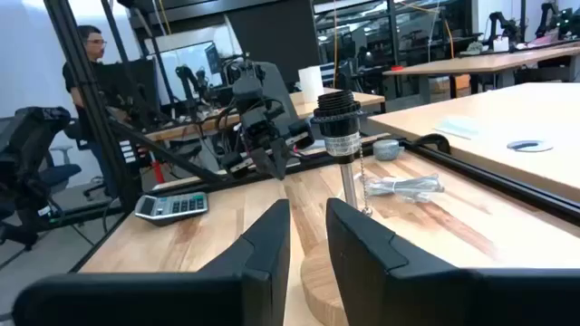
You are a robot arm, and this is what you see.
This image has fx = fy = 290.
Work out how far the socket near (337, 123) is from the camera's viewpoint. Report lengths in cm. I'd say 27.1 cm.
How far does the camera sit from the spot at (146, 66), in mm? 2481 mm.
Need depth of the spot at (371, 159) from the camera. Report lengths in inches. It's roughly 29.0 in from the lens.
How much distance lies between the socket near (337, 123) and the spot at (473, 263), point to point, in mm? Around 231 mm.
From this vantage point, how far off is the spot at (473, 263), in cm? The spot at (473, 263) sits about 33.1 cm away.
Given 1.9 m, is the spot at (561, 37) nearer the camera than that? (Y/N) N
